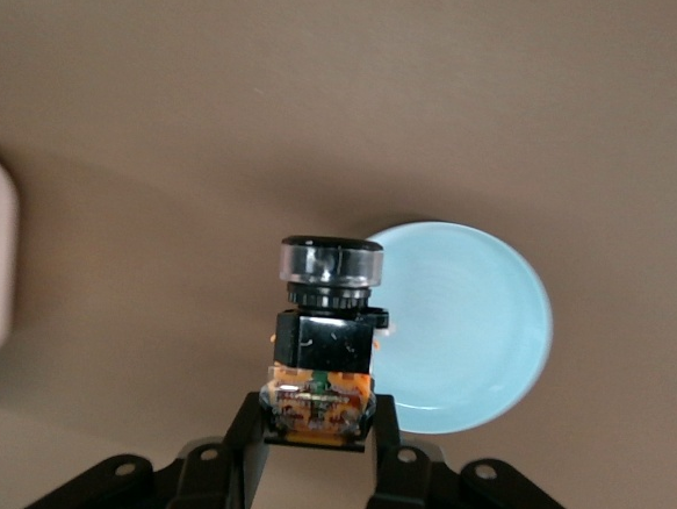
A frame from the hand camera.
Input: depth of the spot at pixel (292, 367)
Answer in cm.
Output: approximately 14.6 cm
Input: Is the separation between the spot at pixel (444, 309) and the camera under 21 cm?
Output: no
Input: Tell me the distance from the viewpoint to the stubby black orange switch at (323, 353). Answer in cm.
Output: approximately 14.4 cm
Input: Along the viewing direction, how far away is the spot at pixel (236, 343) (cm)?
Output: approximately 39.7 cm
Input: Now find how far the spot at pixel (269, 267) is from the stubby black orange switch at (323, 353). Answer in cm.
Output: approximately 23.6 cm
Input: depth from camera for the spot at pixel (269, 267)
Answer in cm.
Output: approximately 37.4 cm
